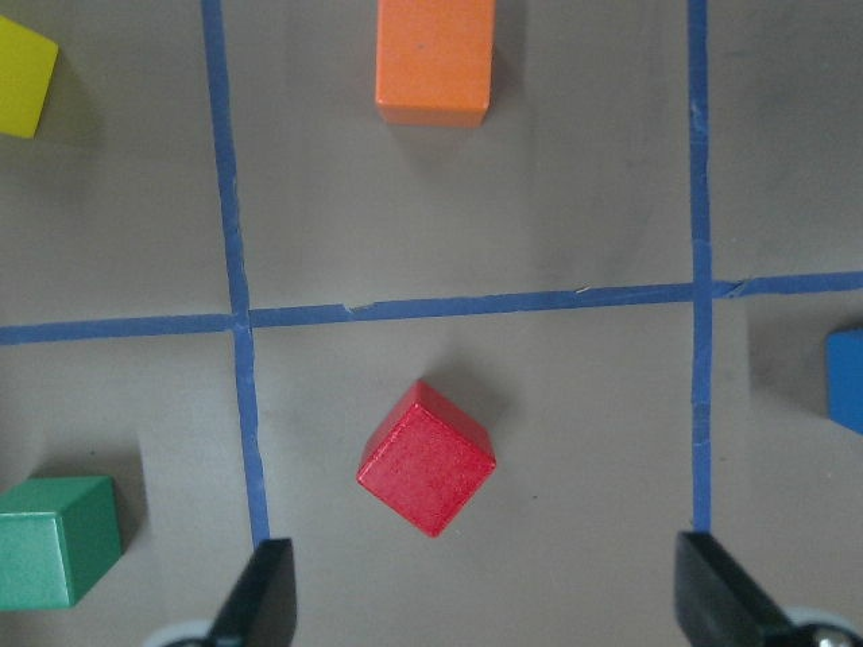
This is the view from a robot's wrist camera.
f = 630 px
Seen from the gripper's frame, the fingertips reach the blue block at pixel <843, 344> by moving 7.8 inches right, 1.1 inches up and 6.5 inches forward.
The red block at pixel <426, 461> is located 5.2 inches from the end effector's fingertips.
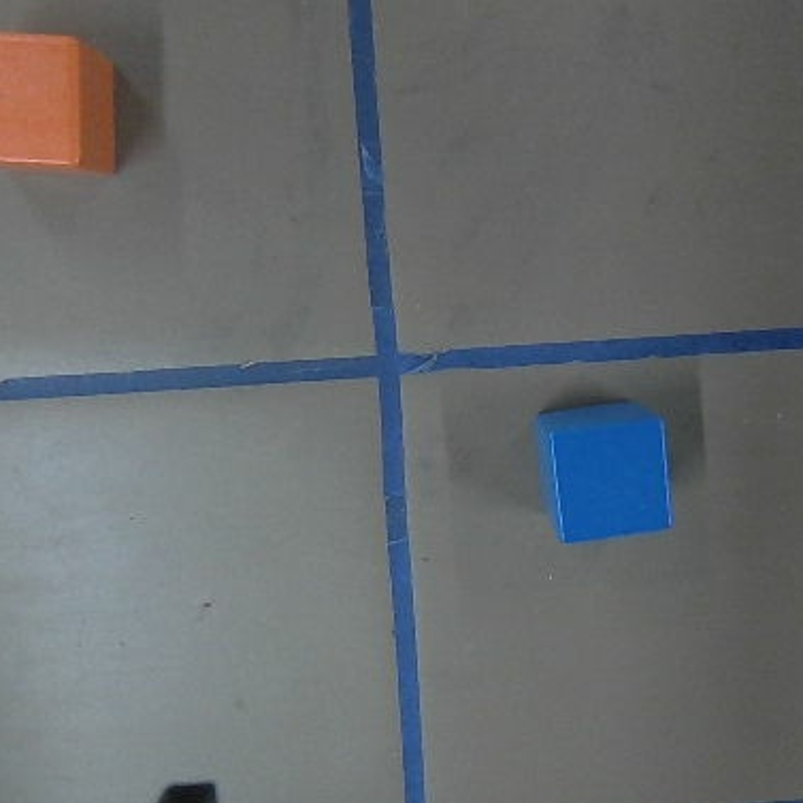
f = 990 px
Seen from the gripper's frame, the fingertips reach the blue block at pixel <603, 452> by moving 2.2 inches right, 1.0 inches up and 10.1 inches forward.
